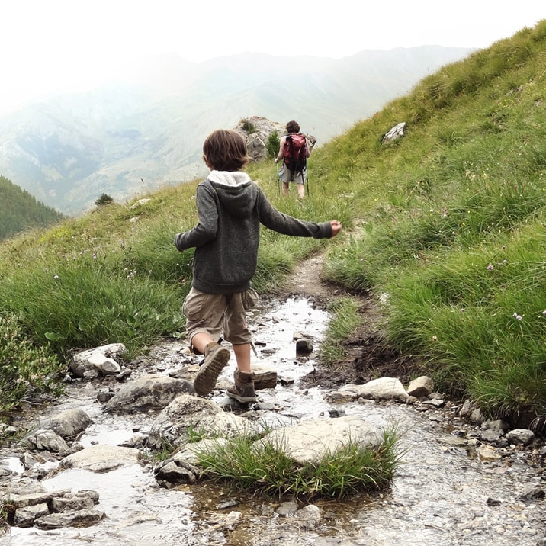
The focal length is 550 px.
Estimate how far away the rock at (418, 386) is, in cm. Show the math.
Edges: (407, 388), (433, 388)
Actual span ~ 22.8 cm
Span in pixels = 433 - 407 = 26 px
Depth = focal length * actual span / span in pixels = 550 * 22.8 / 26 = 482.3 cm
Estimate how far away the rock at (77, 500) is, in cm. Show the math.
Edges: (50, 504), (99, 497)
Actual span ~ 29.7 cm
Span in pixels = sqrt((99 - 50)**2 + (504 - 497)**2) = 49 px
Depth = focal length * actual span / span in pixels = 550 * 29.7 / 49 = 333.4 cm
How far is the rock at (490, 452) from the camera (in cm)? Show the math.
Edges: (476, 450), (501, 456)
Actual span ~ 17.5 cm
Span in pixels = sqrt((501 - 476)**2 + (456 - 450)**2) = 26 px
Depth = focal length * actual span / span in pixels = 550 * 17.5 / 26 = 370.2 cm
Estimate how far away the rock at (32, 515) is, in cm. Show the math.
Edges: (13, 520), (49, 512)
Actual span ~ 21.1 cm
Span in pixels = sqrt((49 - 13)**2 + (520 - 512)**2) = 37 px
Depth = focal length * actual span / span in pixels = 550 * 21.1 / 37 = 313.6 cm
